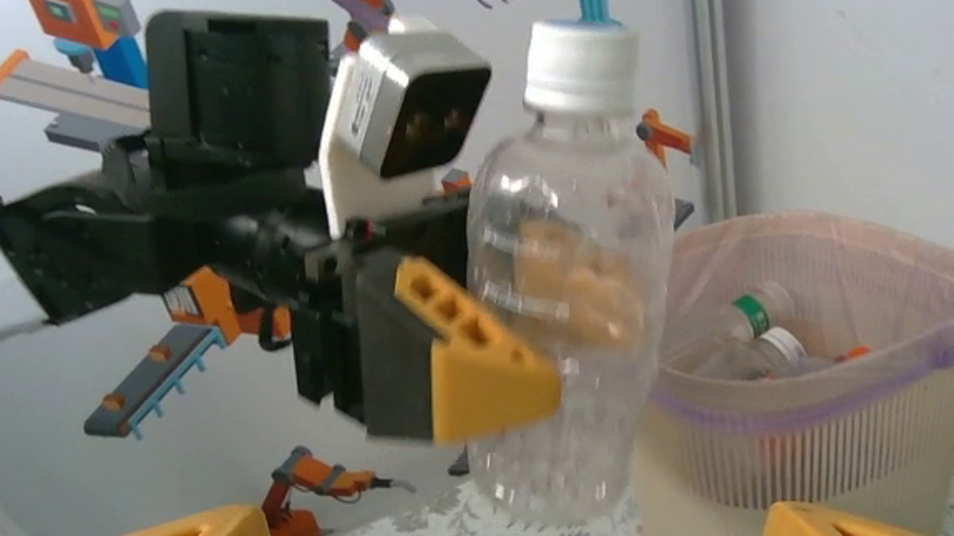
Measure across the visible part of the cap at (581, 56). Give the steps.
True size ~ 2.4 cm
Edge pixels: (579, 114), (583, 24)
Size in pixels = sqrt((583 - 579)**2 + (114 - 24)**2) = 90 px
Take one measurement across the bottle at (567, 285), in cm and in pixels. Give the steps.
True size ~ 15.8 cm
Edge pixels: (555, 523), (581, 23)
Size in pixels = sqrt((581 - 555)**2 + (523 - 23)**2) = 501 px
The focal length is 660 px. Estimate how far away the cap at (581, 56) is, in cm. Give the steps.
Depth = focal length * true size / size in pixels = 660 * 2.4 / 90 = 17.6 cm
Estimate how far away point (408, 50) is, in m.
0.197
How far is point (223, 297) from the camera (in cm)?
71.0
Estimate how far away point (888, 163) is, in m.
0.706
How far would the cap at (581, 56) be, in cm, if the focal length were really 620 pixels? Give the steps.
Depth = focal length * true size / size in pixels = 620 * 2.4 / 90 = 16.5 cm
